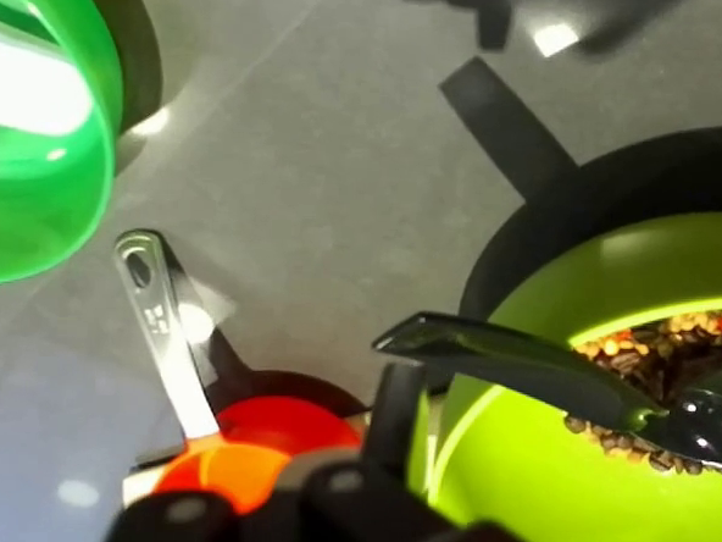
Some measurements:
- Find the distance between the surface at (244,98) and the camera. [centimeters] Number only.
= 30.8
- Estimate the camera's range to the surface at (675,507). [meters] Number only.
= 0.361
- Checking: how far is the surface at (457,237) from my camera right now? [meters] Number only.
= 0.332
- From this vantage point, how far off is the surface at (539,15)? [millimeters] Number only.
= 275
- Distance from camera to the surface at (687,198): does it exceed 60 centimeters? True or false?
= False
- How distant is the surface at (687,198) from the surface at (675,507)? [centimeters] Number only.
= 13.9
